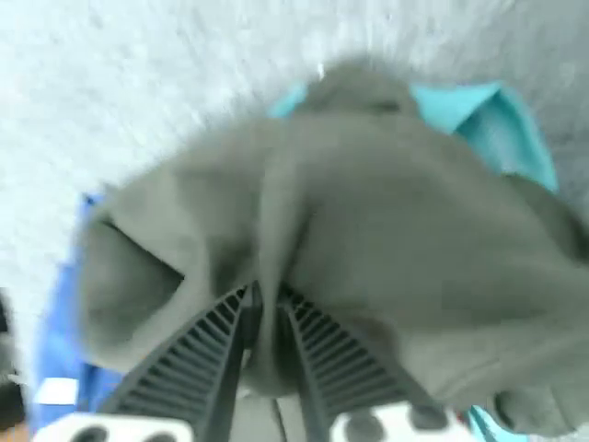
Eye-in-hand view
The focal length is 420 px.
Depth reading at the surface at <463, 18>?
Around 6.4 inches.

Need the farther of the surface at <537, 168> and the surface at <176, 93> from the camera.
The surface at <176, 93> is farther.

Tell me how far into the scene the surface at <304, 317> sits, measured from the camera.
Close to 4.4 inches.

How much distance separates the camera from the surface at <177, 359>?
3.7 inches or so.

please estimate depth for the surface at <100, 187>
That's 9.7 inches.

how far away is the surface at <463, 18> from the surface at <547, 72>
Roughly 1.5 inches in a straight line.

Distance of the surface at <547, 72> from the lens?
Roughly 6.2 inches.

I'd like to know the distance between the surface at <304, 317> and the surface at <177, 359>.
The distance is about 1.4 inches.

